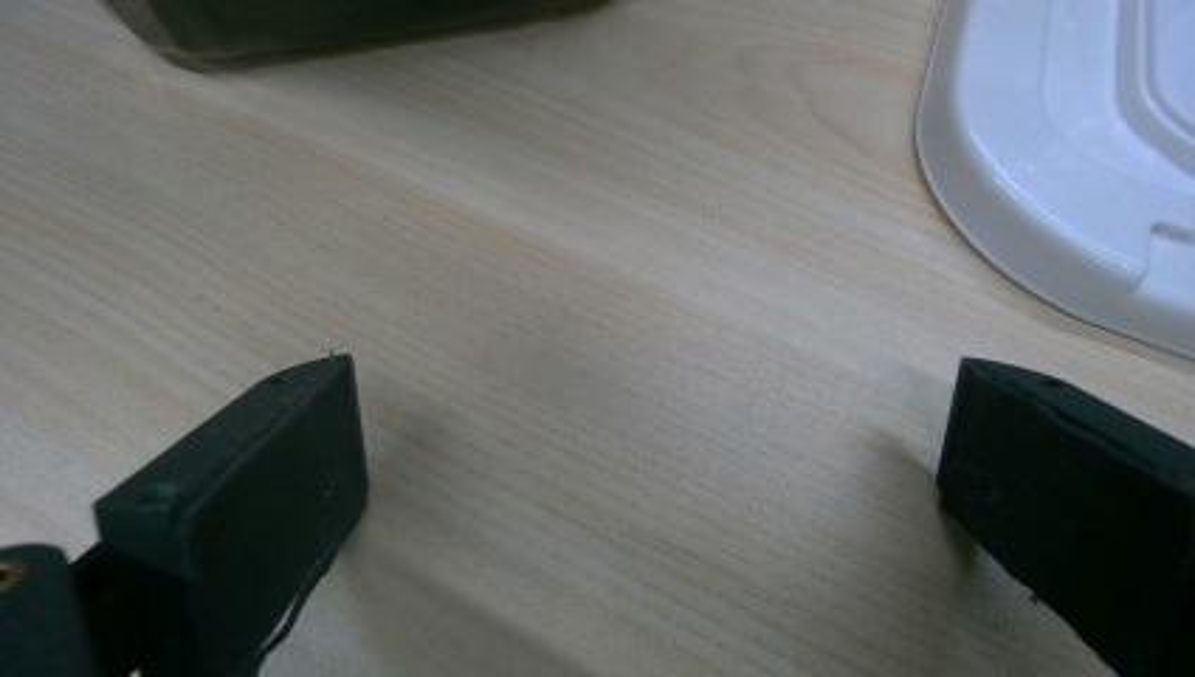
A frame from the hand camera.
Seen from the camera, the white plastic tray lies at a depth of 119 mm.
